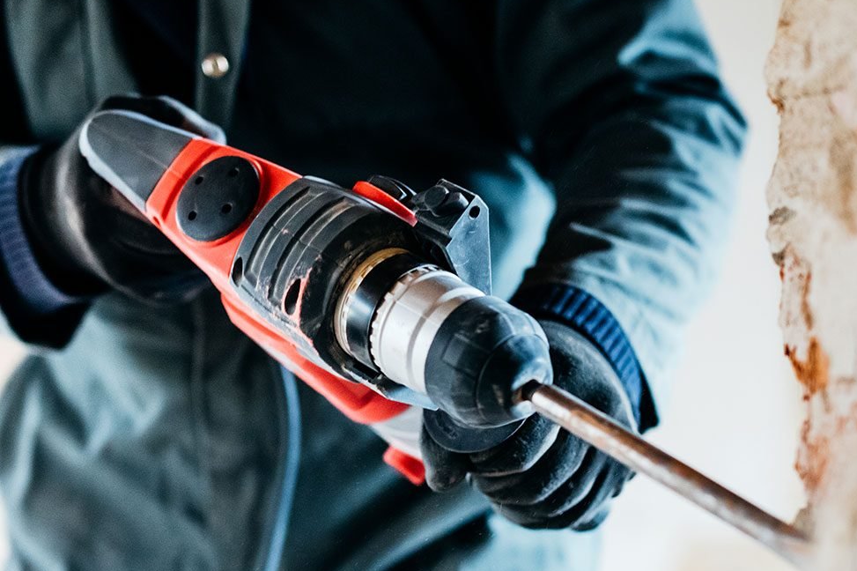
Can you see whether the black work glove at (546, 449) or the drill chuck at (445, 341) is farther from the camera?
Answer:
The black work glove is more distant.
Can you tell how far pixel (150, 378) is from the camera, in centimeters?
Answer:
Roughly 107.3 centimeters from the viewpoint.
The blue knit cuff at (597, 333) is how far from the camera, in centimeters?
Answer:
It's 83.9 centimeters away.
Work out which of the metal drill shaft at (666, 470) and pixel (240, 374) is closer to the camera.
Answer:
Should be the metal drill shaft at (666, 470).
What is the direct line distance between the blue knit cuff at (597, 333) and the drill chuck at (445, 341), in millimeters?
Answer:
roughly 181 millimeters
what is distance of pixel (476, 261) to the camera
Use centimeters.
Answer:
76.6 centimeters or so.
